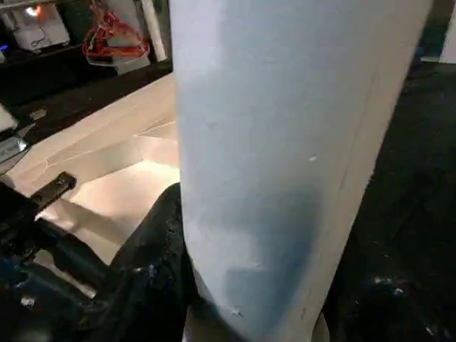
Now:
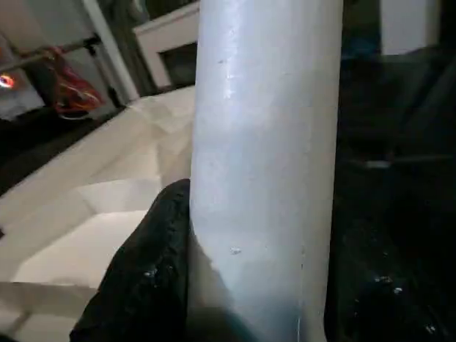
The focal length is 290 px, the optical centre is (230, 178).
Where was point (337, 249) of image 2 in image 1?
on the gripper
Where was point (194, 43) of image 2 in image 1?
hidden
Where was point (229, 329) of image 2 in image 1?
moved
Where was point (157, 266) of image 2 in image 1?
on the gripper
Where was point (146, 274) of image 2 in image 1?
on the gripper
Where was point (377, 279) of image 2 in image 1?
on the gripper
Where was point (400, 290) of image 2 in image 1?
on the gripper
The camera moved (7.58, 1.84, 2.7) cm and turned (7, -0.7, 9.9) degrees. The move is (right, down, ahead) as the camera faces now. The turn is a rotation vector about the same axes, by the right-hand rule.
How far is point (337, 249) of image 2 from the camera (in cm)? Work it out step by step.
Match in image 1: it moves with the camera, so can't triangulate
Estimated depth: about 7.5 cm
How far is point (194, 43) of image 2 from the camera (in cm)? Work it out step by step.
Match in image 1: hidden, so can't triangulate
Estimated depth: about 71.2 cm
